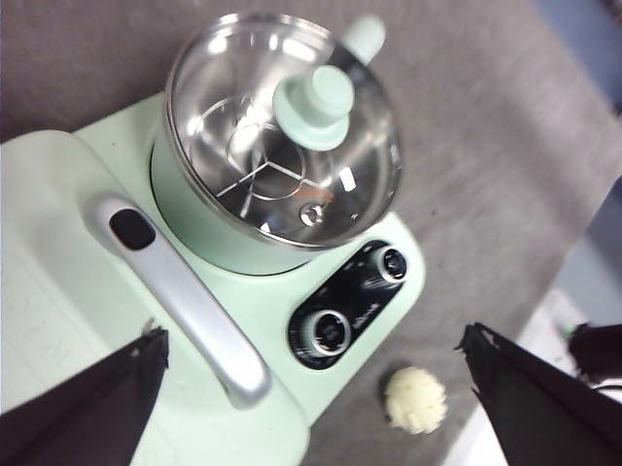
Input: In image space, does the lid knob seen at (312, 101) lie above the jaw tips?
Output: Yes.
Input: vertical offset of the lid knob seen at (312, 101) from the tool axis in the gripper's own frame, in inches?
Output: 2.1 inches up.
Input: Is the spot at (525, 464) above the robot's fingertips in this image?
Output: No.
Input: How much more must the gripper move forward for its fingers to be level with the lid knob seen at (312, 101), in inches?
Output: 5.6 inches.
